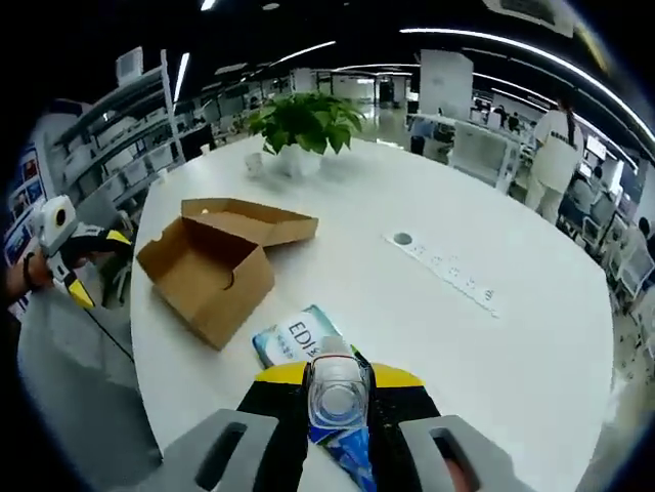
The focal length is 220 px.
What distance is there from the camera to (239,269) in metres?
0.272

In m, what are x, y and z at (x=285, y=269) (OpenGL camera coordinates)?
(-0.099, -0.009, -0.395)

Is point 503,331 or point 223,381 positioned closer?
point 223,381

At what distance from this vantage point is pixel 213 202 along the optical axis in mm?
481

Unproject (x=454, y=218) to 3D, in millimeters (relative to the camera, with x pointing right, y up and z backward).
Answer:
(307, 119, -504)

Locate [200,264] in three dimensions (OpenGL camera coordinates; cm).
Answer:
(-30.2, -0.2, -40.4)

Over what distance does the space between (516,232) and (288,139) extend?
0.708 m

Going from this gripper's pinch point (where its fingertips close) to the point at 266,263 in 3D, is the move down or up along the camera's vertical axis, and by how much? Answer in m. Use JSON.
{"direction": "up", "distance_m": 0.055}

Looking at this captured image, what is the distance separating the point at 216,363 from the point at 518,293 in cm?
56.0

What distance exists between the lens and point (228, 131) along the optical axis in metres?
4.205

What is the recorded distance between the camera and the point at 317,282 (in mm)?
370

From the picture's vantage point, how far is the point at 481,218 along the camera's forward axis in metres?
0.510

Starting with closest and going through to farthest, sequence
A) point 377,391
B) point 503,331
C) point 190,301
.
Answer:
point 377,391
point 503,331
point 190,301

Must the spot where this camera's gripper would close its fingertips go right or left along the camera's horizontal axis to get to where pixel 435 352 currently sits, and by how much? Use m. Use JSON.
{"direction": "right", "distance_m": 0.128}

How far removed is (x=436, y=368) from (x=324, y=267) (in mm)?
255

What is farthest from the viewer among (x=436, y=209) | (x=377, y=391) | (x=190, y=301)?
(x=436, y=209)

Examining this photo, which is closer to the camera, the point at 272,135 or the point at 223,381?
the point at 223,381

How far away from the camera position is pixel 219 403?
8.61 inches

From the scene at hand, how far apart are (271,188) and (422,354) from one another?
0.631 m

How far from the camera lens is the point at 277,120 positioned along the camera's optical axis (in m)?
0.512

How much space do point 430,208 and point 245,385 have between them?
1.879ft

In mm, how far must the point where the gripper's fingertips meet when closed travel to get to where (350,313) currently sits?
199

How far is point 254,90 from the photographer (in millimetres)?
4063

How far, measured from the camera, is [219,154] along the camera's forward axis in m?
1.150

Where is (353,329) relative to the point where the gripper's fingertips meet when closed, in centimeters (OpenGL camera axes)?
(1.1, -4.0, -17.8)

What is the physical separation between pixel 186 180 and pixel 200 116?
5.359 metres

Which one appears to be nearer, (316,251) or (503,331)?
(503,331)
